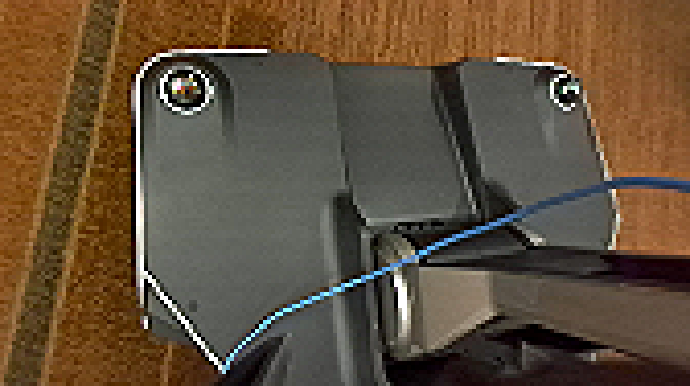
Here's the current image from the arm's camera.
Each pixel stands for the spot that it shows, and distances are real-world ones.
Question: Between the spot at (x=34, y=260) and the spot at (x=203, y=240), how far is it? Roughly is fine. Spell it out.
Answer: forty centimetres

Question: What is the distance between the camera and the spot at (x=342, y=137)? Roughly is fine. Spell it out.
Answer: forty-eight centimetres

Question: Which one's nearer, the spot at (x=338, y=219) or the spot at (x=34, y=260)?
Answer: the spot at (x=338, y=219)

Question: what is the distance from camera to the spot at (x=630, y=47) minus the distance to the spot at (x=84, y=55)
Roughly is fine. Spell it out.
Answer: forty centimetres

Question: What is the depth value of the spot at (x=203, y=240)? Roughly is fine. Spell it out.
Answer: thirty-nine centimetres

